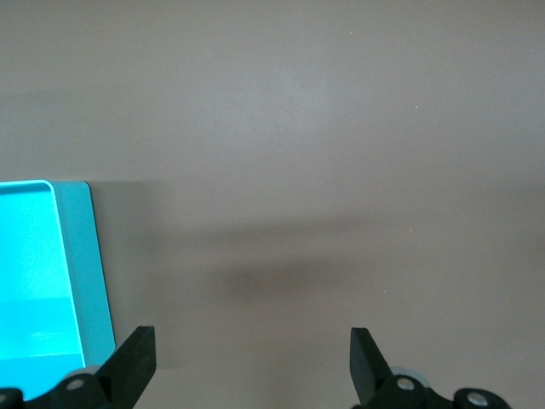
Input: Between the tray near (85, 255) and pixel (373, 238), what's the distance (inches)? Just the number.
Output: 18.0
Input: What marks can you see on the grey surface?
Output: It is mostly plain and smooth, with a few tiny pale specks and some soft, darker shadows.
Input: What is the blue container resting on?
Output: a plain grey surface
Input: If I'm looking through this camera, how far away is pixel (246, 366) (inches)? Just the number.
Output: 23.1
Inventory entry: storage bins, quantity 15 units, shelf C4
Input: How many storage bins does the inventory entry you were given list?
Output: 15 units
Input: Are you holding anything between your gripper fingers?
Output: No, there is nothing between my gripper fingers.
